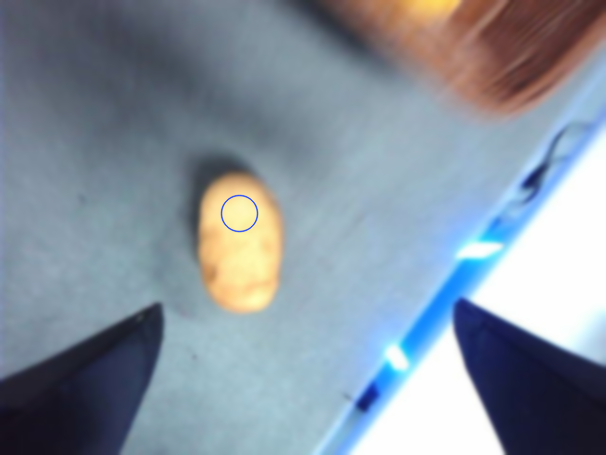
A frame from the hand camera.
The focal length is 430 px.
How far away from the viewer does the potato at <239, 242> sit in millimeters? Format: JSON {"answer_mm": 291}
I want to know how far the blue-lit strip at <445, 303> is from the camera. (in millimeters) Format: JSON {"answer_mm": 358}
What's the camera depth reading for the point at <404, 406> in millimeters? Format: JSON {"answer_mm": 356}
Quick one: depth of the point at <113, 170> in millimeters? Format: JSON {"answer_mm": 336}
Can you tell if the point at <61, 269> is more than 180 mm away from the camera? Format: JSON {"answer": true}
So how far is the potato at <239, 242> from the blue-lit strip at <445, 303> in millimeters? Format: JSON {"answer_mm": 182}
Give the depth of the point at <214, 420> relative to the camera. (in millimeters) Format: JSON {"answer_mm": 342}
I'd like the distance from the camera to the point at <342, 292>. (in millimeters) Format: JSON {"answer_mm": 352}
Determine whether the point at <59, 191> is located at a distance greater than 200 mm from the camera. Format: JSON {"answer": true}
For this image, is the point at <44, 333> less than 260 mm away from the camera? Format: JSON {"answer": false}
